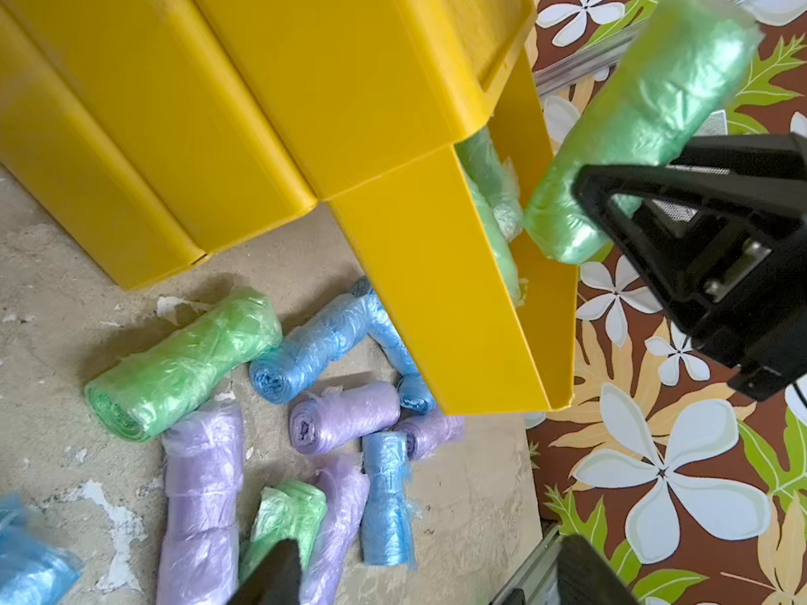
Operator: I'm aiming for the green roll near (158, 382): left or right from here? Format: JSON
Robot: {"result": "left"}
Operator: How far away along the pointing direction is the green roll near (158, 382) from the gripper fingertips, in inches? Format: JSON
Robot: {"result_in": 4.8}
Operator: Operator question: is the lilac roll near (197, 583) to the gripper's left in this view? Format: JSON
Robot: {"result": true}
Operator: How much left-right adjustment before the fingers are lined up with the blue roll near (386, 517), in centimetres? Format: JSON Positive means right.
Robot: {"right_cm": -4.1}
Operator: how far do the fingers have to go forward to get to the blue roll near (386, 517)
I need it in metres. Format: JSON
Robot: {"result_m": 0.188}
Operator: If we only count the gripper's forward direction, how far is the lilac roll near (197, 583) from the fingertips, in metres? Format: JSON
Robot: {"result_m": 0.080}
